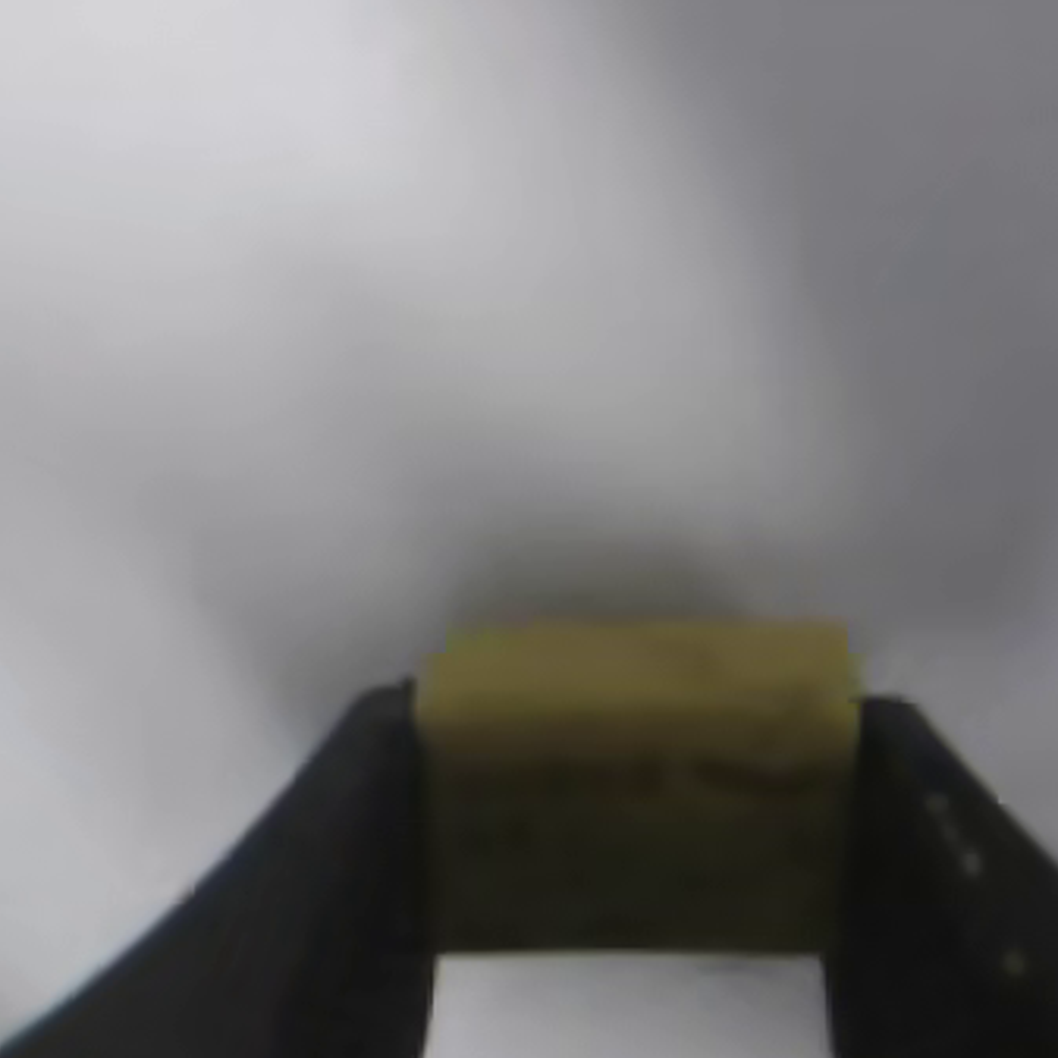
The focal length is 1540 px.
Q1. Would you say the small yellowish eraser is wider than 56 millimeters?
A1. No

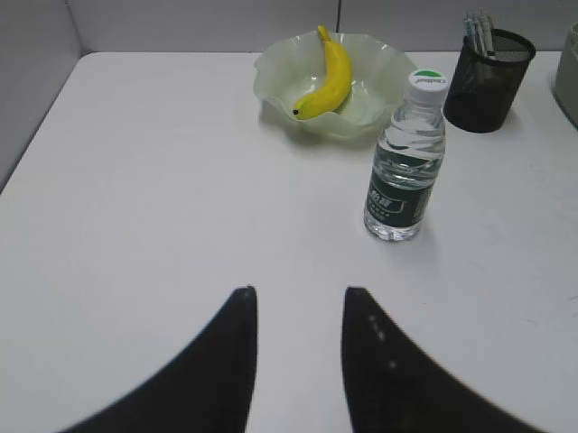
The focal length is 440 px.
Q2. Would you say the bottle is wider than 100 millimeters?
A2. No

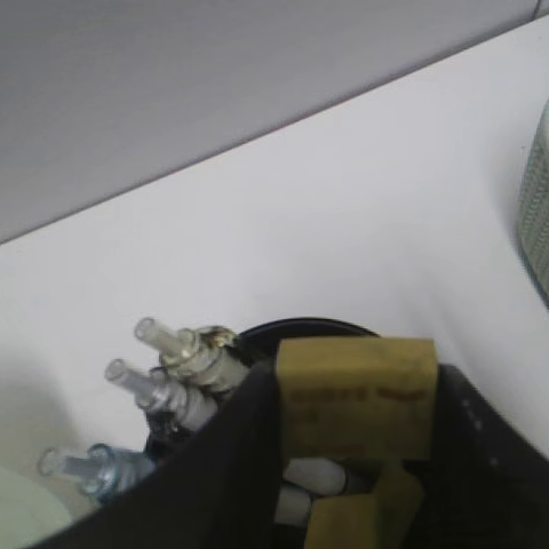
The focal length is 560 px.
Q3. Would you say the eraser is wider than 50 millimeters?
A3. No

